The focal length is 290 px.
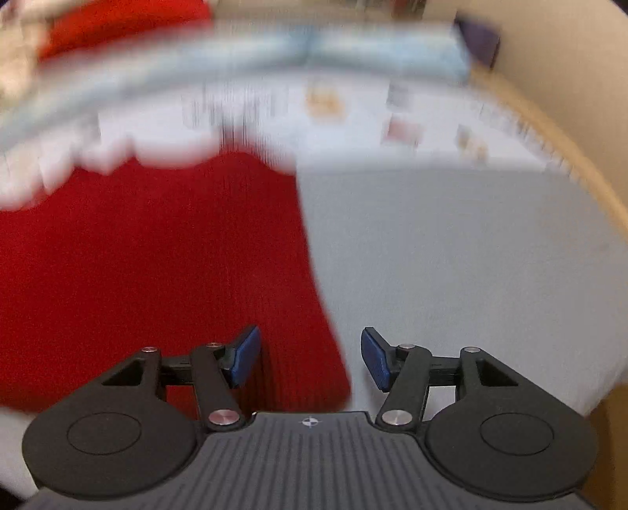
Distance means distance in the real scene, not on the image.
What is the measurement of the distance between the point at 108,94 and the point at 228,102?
38.2cm

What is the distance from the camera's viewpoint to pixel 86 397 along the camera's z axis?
0.171 ft

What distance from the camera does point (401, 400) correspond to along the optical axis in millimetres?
64

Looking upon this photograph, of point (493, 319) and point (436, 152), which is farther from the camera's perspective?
point (436, 152)

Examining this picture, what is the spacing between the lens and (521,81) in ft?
2.721

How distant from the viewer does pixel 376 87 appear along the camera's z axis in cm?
57.1

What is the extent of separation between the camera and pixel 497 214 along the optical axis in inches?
12.82

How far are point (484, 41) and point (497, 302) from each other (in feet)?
4.352

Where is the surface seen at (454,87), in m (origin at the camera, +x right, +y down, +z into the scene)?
(0.422, -0.523, 0.684)

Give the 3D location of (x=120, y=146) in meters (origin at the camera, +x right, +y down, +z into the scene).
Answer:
(-0.308, -0.187, 0.371)

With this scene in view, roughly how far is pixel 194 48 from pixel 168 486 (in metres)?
0.942

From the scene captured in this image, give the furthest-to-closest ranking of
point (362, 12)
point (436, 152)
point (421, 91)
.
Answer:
point (362, 12), point (421, 91), point (436, 152)

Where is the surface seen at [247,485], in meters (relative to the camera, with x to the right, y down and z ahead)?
(-0.011, 0.038, 0.038)

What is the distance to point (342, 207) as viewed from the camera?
30.5 cm

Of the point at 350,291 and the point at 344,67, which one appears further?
the point at 344,67

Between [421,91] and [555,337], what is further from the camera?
[421,91]

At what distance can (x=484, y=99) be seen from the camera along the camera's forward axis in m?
0.666

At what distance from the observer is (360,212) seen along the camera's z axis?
0.992ft

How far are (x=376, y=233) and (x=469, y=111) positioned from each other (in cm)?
54.1

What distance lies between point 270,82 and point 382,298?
0.538m

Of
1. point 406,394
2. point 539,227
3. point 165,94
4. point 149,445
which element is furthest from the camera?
point 165,94

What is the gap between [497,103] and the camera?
64.3 cm

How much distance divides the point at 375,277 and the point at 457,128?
1.413 ft
